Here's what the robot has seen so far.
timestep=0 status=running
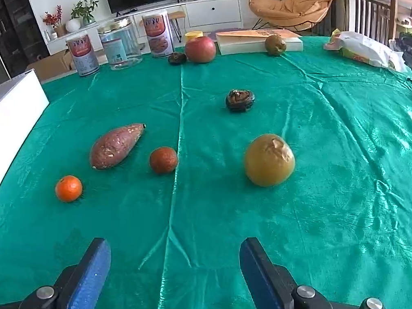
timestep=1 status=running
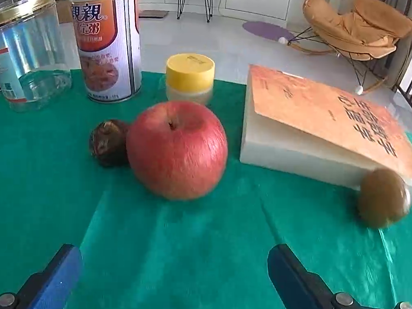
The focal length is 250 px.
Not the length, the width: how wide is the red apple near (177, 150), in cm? 6.4 centimetres
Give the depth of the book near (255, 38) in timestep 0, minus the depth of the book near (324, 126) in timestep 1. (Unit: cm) 33.0 centimetres
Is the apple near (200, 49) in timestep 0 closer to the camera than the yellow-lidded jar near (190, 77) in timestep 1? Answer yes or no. no
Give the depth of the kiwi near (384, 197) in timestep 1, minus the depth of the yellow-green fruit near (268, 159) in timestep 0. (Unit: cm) -8.2 centimetres
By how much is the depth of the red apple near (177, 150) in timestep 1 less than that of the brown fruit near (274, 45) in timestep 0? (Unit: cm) 31.8 centimetres
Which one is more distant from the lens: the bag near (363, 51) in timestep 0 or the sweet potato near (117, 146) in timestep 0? the bag
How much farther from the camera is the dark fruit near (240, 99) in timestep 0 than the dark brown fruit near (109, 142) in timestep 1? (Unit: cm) 14.8 centimetres
